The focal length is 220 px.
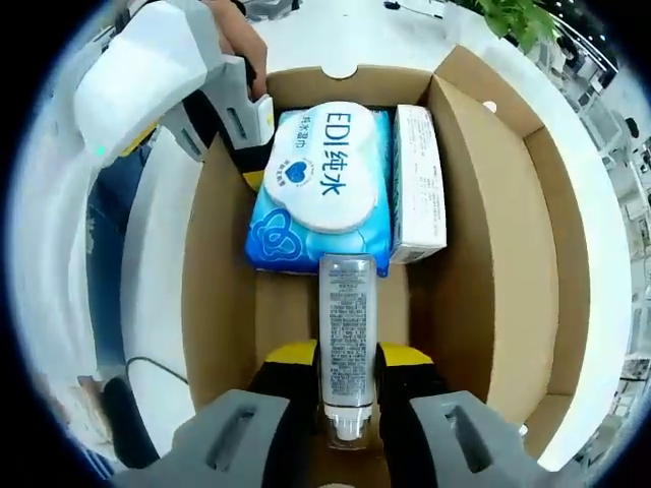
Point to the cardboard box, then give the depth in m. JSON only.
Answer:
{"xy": [218, 305], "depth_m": 0.119}

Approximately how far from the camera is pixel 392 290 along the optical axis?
0.171 metres

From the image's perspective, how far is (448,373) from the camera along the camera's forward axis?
108mm

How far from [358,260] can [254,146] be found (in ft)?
0.342

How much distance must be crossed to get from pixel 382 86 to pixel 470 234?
0.134 meters

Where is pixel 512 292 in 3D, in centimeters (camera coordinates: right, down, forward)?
(9.1, 2.4, 8.4)

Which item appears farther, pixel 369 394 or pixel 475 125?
pixel 475 125

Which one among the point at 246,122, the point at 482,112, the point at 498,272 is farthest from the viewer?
the point at 482,112

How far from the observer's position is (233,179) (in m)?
0.137

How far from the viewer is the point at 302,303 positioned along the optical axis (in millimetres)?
171

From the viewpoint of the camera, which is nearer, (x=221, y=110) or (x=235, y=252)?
(x=221, y=110)

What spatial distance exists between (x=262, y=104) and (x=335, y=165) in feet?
0.204

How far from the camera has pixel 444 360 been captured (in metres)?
0.117

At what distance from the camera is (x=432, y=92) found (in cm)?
12.6

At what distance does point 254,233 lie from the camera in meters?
0.133

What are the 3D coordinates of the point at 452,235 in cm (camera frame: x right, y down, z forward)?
(7.1, -0.7, 12.2)

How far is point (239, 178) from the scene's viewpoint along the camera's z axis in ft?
0.476

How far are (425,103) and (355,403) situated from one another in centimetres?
21.8
